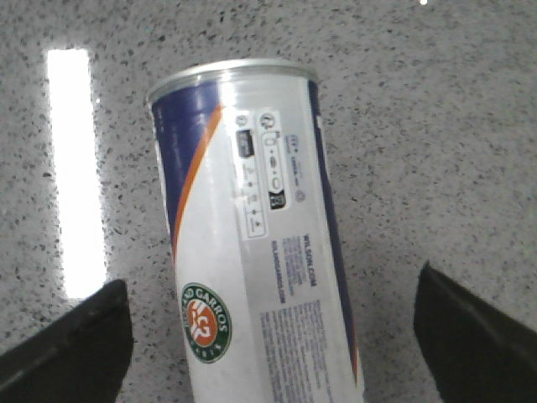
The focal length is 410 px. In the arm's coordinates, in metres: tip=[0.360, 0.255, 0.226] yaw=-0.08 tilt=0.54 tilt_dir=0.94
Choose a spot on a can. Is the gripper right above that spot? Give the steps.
Can: at (261, 251)
Spot straight below the gripper: (247, 289)
Gap right in the image ≈ 0.005 m
Gap up in the image ≈ 0.013 m
Image right, in the arm's axes = (cos(yaw), sin(yaw)) = (cos(-0.08), sin(-0.08)) = (0.997, -0.080)
Image up, in the arm's axes = (-sin(yaw), cos(yaw)) = (0.080, 0.997)
Move = gap right · image right + gap up · image up = 0.005 · (0.997, -0.080) + 0.013 · (0.080, 0.997) = (0.006, 0.013) m
New position = tip + move = (0.360, 0.255) + (0.006, 0.013) = (0.366, 0.268) m
Distance to move = √(0.006² + 0.013²) = 0.014 m
Lined up (within 0.02 m)? 0.014 < 0.02, so yes
